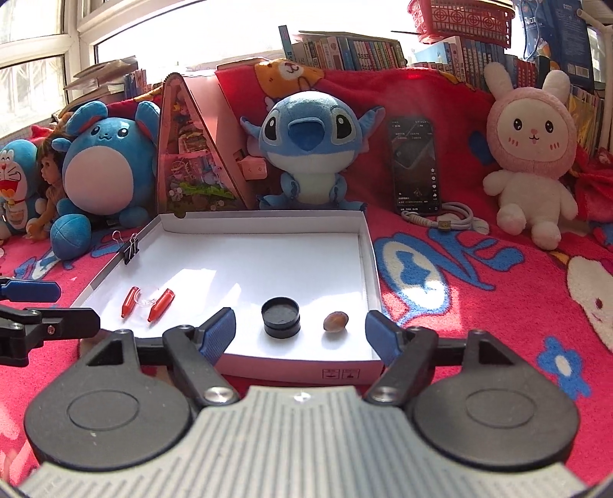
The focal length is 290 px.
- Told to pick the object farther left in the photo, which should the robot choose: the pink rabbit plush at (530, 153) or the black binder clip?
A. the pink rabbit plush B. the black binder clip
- B
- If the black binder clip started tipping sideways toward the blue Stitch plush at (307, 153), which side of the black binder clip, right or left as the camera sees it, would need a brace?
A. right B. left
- A
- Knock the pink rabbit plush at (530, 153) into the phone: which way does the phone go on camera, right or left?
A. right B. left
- B
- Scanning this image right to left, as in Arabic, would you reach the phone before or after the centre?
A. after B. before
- B
